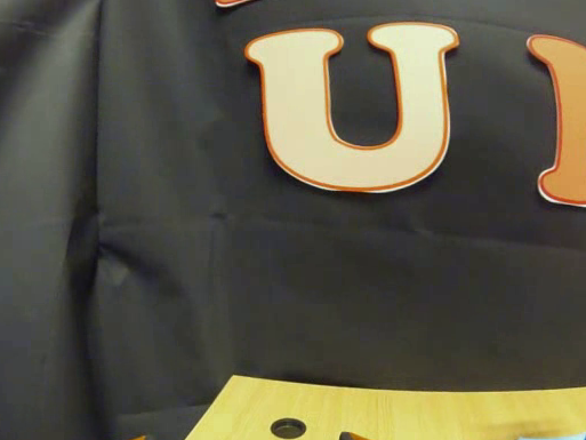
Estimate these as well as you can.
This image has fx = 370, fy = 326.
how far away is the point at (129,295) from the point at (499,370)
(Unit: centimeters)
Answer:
~68.5 centimeters
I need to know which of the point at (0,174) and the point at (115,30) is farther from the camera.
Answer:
the point at (115,30)
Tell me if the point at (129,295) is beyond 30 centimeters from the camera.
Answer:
yes
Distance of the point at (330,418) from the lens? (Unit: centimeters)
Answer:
~50.1 centimeters
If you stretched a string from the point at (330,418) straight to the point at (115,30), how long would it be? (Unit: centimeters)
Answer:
~87.7 centimeters
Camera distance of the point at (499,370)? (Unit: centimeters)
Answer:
~53.3 centimeters
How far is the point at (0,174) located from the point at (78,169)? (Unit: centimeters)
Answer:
~13.0 centimeters
